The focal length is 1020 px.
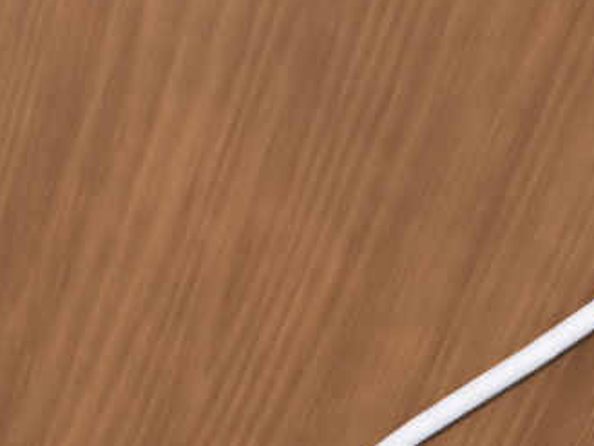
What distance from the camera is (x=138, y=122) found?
15.1cm

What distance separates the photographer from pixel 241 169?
0.154 m

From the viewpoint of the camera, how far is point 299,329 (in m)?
0.164

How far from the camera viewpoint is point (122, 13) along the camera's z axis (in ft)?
0.477

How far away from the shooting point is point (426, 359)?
16.7 centimetres

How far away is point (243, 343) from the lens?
16.4 cm
